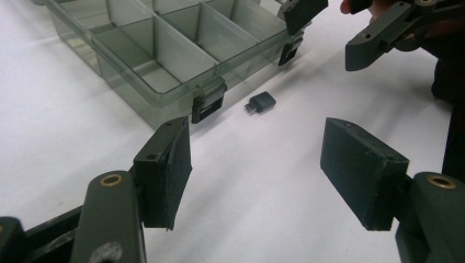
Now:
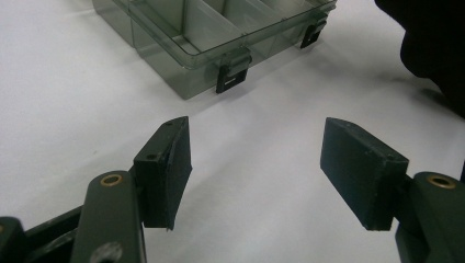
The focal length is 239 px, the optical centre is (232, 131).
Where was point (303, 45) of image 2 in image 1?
[281, 62]
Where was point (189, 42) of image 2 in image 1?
[162, 66]
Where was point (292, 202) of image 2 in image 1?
[274, 237]
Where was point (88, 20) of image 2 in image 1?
[51, 48]
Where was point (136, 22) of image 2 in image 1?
[101, 56]
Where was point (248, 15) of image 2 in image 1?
[222, 37]
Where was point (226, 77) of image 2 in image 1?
[201, 108]
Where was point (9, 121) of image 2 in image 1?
out of view
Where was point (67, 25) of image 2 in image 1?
[27, 56]
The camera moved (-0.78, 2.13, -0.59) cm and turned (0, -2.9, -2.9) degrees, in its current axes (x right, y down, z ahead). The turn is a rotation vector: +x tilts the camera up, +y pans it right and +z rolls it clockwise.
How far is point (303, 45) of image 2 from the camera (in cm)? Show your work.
In image 1: (281, 62)
Lens distortion: small
With the camera's turn undone = (281, 62) rotated by (0, 2.9, 2.9) degrees = (297, 64)
Shift in y = 64 - 45 = 19 px
Pixels from centre = 64 - 131 = -67 px
Depth = (focal length * move down - pixels from centre * move ahead) / shift = (239 * 2.13 - (-67) * (-0.59)) / 19 = (509.07 - 39.53) / 19 = 469.54 / 19 = 24.7 cm
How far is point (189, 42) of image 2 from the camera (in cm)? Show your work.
In image 1: (162, 66)
Lens distortion: small
With the camera's turn undone = (162, 66) rotated by (0, 2.9, 2.9) degrees = (178, 64)
Shift in y = 64 - 42 = 22 px
Pixels from centre = 64 - 131 = -67 px
Depth = (focal length * move down - pixels from centre * move ahead) / shift = (239 * 2.13 - (-67) * (-0.59)) / 22 = (509.07 - 39.53) / 22 = 469.54 / 22 = 21.3 cm
